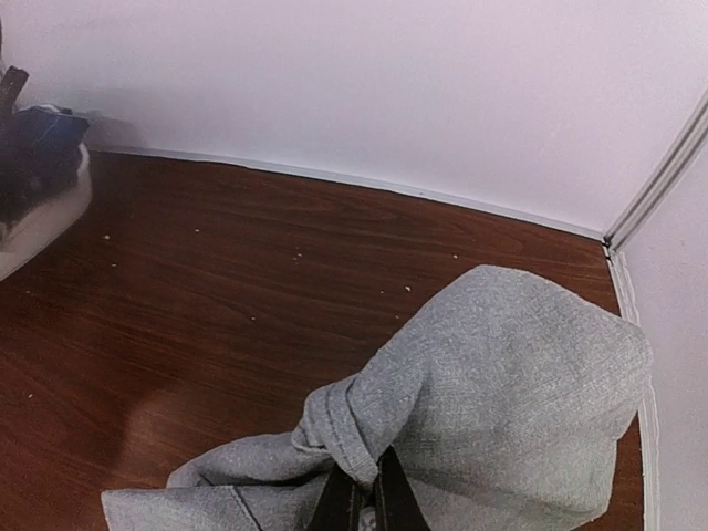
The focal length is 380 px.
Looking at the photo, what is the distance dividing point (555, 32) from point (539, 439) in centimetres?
44.6

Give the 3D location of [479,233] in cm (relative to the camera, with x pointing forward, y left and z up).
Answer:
(50.9, -16.9, 4.1)

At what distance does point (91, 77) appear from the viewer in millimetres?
462

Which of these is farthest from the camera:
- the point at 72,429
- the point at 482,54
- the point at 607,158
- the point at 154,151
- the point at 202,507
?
the point at 154,151

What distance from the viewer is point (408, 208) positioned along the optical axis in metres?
0.524

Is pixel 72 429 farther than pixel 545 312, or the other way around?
pixel 72 429

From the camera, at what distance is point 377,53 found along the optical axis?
41.2cm

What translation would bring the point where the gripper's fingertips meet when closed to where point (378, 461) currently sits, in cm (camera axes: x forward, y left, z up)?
(-1.1, -0.3, 0.7)

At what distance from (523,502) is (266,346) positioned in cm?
32.8

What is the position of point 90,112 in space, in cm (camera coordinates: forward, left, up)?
(51.8, 48.6, 27.2)

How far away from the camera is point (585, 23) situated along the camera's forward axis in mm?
320

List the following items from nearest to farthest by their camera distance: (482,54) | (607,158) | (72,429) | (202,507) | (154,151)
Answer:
(202,507)
(72,429)
(482,54)
(607,158)
(154,151)

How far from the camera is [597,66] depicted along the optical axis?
1.174ft

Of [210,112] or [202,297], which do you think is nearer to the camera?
[202,297]

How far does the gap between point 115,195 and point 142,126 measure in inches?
5.49

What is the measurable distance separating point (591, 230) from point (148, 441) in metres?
0.698

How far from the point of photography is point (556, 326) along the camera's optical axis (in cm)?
10.0

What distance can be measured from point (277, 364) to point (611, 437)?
1.070 feet

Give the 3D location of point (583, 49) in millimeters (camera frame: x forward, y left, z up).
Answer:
(347, -271, 259)

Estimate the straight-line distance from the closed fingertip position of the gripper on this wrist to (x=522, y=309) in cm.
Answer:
6.2

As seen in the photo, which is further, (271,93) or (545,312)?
(271,93)

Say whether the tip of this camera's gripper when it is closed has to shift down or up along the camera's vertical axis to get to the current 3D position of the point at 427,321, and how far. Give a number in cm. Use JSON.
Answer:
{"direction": "up", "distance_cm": 3.9}

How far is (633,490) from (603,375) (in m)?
0.399

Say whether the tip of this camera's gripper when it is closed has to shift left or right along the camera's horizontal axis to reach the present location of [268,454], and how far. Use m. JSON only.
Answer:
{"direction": "left", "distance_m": 0.025}

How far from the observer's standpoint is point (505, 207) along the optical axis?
1.843ft

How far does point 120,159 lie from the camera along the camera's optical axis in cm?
53.5

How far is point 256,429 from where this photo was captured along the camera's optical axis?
12.89 inches
